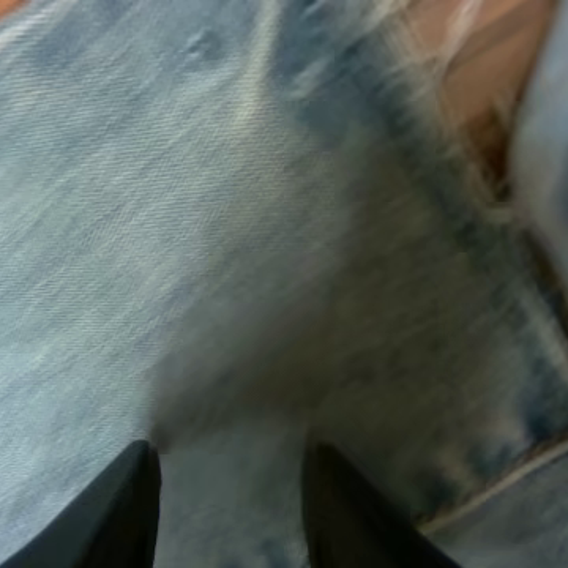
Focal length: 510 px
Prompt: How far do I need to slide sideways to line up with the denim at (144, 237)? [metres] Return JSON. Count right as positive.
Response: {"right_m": -0.016}

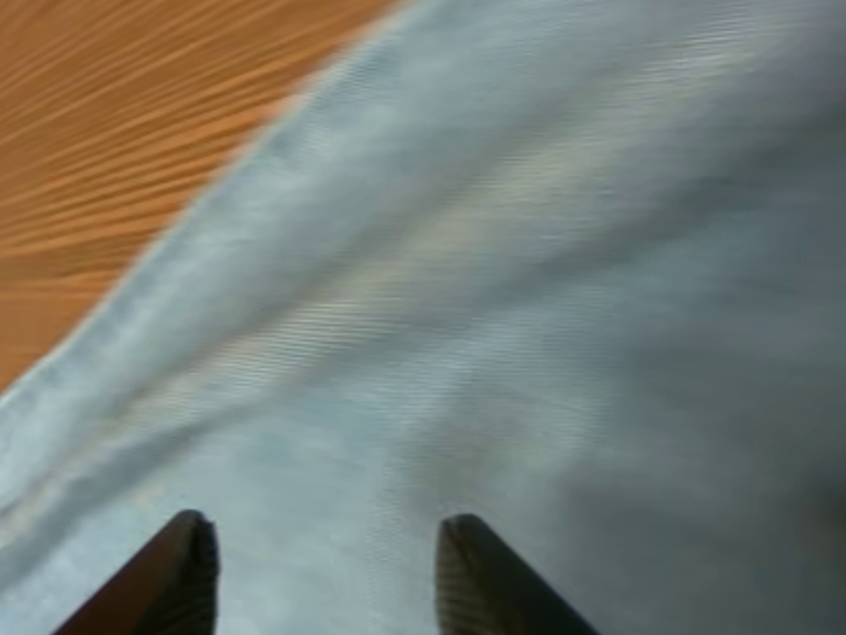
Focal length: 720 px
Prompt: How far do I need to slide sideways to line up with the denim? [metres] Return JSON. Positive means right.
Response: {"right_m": 0.045}

